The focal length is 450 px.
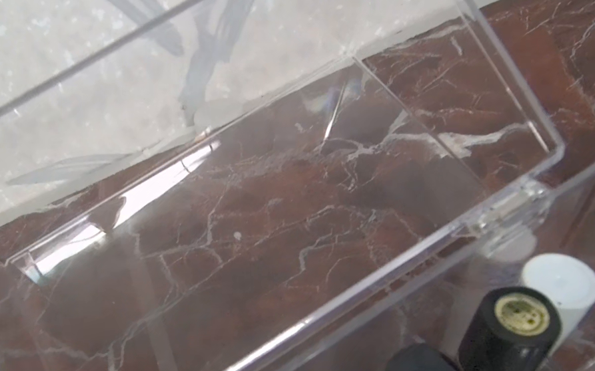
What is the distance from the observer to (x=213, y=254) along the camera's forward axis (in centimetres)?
26.4

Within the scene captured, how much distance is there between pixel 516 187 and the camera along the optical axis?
0.155 metres

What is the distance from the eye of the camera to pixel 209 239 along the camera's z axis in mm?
272

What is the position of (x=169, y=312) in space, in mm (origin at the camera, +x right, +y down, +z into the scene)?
(-71, 67, 239)

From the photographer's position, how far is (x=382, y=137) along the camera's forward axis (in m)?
0.318

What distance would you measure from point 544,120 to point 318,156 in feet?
0.386

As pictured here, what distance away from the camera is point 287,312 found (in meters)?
0.238

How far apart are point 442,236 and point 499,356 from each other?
1.40 inches

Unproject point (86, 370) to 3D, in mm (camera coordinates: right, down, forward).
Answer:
(-113, 94, 216)

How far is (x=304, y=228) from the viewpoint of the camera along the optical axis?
0.900ft

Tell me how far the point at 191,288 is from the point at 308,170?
10.6cm

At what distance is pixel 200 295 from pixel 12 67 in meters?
0.201

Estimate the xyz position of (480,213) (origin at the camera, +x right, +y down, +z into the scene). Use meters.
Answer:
(0.050, 0.009, 0.150)

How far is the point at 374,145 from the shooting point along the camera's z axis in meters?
0.314

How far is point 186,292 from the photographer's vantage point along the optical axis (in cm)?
24.7

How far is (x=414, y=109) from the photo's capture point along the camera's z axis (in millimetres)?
333

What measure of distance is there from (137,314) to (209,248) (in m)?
0.058
